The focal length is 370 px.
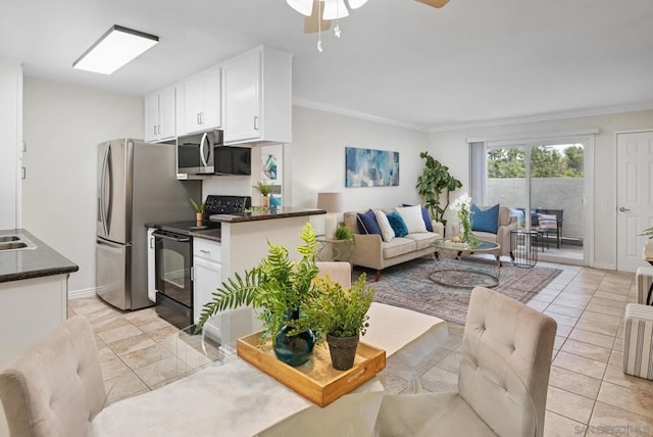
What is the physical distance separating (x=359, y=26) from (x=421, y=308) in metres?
2.75

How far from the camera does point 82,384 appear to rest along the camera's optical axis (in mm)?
999

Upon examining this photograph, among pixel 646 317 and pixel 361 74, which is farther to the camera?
pixel 361 74

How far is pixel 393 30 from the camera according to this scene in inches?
106

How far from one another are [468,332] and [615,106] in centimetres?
588

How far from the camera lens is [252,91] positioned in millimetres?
2971

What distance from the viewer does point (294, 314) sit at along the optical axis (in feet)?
3.54

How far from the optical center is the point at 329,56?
10.7ft

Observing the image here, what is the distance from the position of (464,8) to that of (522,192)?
499cm

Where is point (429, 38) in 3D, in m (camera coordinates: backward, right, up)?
(-2.86, 0.80, 1.40)

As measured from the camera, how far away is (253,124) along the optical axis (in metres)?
2.96

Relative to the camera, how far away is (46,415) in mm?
795

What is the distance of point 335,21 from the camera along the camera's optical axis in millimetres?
2527

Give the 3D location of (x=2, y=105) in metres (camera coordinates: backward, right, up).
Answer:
(-3.07, -2.70, 0.94)

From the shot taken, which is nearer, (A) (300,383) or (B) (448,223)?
(A) (300,383)

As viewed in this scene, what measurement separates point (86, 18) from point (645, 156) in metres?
6.87

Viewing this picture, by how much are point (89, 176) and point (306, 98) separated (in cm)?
277

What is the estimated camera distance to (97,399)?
1.06m

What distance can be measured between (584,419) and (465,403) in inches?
49.9

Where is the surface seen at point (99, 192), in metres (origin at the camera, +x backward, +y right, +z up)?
(-4.12, -2.54, 0.29)

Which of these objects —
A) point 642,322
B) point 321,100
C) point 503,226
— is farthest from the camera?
point 503,226

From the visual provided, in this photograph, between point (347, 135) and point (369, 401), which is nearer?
point (369, 401)

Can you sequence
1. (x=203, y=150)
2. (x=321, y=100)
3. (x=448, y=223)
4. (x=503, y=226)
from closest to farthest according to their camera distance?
(x=203, y=150), (x=321, y=100), (x=503, y=226), (x=448, y=223)
